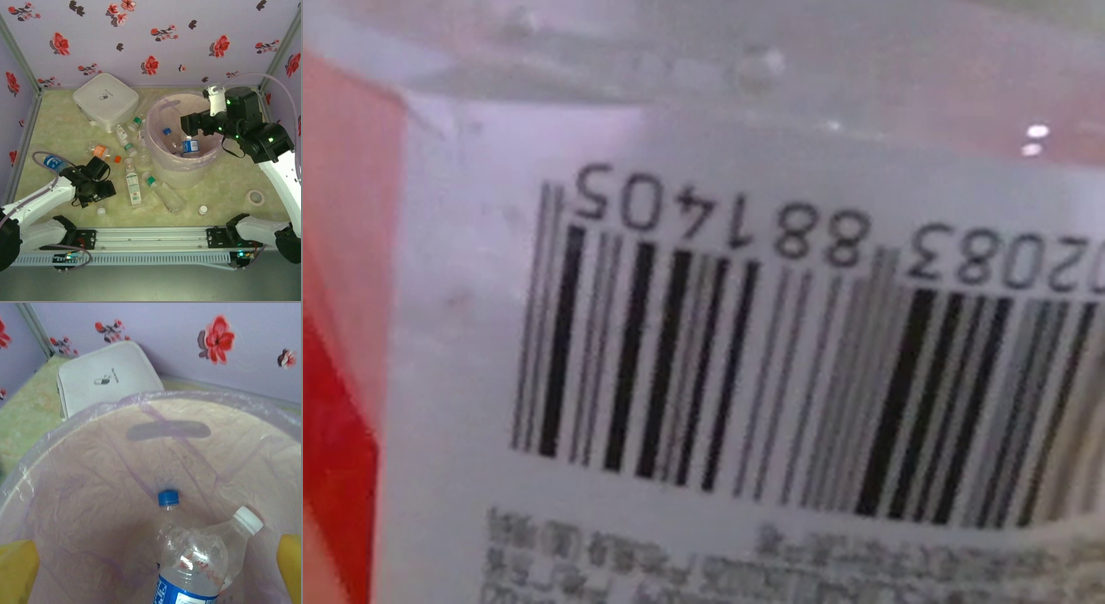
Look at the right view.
1. Please estimate how far the surface at (781, 350) lies from the surface at (710, 327). Answer in centimeters.
0.4 cm
2. Compute the depth of the surface at (1061, 552) in camera coordinates. Answer in centimeters.
6.4 cm
3. Camera-to-surface at (781, 350) range (centimeters)?
5.6 cm
4. Between the surface at (1061, 552) and the surface at (475, 208), how far is it (centimeters)?
4.0 cm
5. How far into the scene is the surface at (492, 510), counting from the camera (centimeters)?
6.2 cm
6. For this image, determine the depth of the surface at (919, 586). Answer in centimeters.
6.2 cm
